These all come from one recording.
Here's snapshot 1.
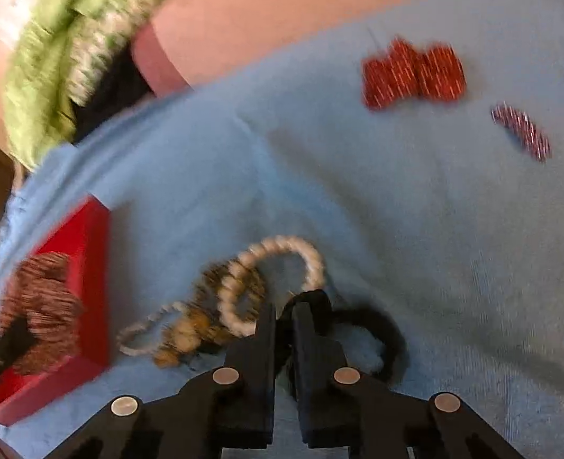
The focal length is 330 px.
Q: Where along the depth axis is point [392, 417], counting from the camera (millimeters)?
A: 62 mm.
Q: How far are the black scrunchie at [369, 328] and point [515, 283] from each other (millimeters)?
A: 78 mm.
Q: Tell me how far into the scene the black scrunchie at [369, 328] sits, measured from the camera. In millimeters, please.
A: 147 mm.
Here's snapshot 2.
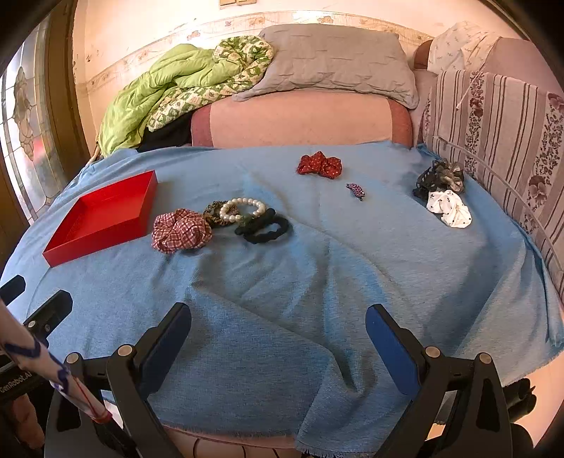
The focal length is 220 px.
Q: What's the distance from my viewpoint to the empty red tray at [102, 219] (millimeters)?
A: 342 mm.
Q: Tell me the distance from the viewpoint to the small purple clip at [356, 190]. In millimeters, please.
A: 345 mm.
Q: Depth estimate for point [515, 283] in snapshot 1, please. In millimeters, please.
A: 128 mm.
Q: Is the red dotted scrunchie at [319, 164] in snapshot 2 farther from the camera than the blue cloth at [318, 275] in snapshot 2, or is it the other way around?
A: The red dotted scrunchie.
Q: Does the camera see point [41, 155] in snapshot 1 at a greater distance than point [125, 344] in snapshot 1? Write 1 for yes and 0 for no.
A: 1
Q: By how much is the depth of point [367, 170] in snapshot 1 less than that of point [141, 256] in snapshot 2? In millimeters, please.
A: 36 mm.
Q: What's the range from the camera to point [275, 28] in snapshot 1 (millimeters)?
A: 458 mm.
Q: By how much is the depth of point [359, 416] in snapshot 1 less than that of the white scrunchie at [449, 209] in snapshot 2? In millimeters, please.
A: 193 mm.
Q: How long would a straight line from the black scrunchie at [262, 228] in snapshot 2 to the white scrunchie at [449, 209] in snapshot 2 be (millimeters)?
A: 291 mm.
